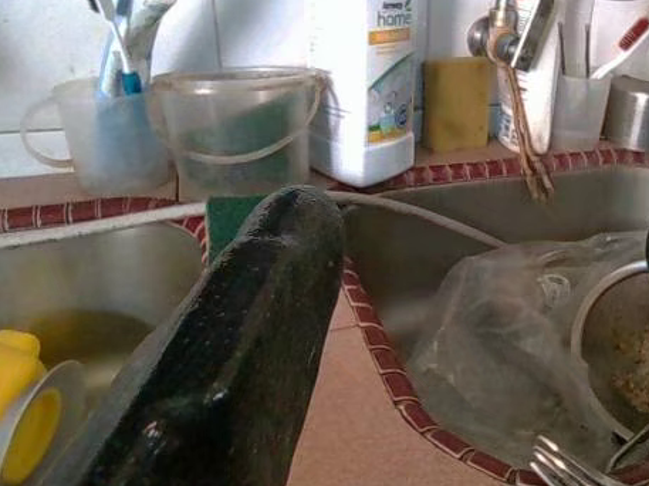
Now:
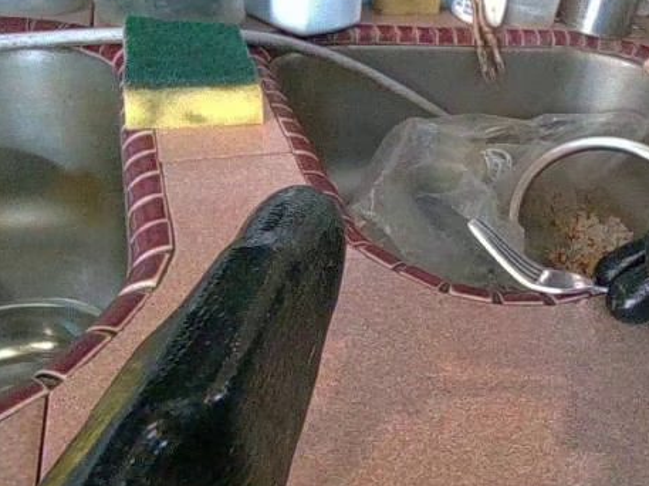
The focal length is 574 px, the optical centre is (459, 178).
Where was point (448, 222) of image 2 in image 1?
[510, 357]
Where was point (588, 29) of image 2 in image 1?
[634, 145]
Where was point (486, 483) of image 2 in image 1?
out of view
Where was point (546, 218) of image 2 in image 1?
[609, 342]
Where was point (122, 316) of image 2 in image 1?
out of view
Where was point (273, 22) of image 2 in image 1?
[335, 176]
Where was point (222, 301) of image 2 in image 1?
on the gripper
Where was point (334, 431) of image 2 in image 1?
out of view
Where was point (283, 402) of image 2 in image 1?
on the gripper
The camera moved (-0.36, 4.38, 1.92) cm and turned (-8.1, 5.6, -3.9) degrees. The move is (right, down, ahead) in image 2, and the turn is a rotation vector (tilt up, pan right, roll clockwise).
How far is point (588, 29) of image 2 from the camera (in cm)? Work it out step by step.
In image 1: (634, 145)
Lens distortion: small
With the camera's turn undone = (634, 145) rotated by (8.1, -5.6, 3.9) degrees = (581, 74)
Disparity in y = 74 − 29 = 45 px
Pixels from centre = 74 − 178 = -104 px
Depth = (focal length × move down − pixels from centre × move ahead) / disparity = (574 × 4.38 − (-104) × 1.92) / 45 = (2514.12 − (-199.68)) / 45 = 2713.8 / 45 = 60.3 cm
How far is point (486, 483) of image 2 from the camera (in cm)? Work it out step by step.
In image 1: out of view, so can't triangulate
Depth by eye ≈ 15.7 cm
